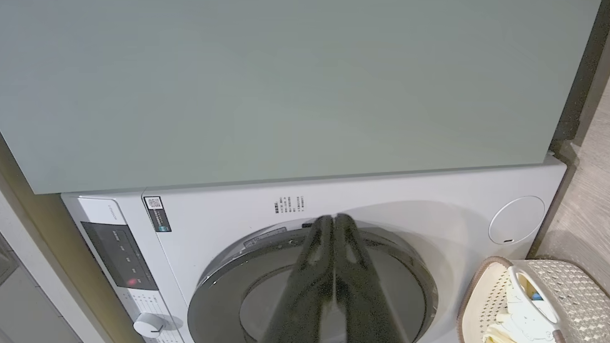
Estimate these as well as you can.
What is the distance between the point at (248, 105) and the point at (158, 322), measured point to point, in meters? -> 0.474
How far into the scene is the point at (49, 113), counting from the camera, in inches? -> 15.6
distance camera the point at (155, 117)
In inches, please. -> 16.0
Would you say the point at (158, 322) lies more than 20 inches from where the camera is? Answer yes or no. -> yes
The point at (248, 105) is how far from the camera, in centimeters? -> 40.6
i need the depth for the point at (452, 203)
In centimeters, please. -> 49.6
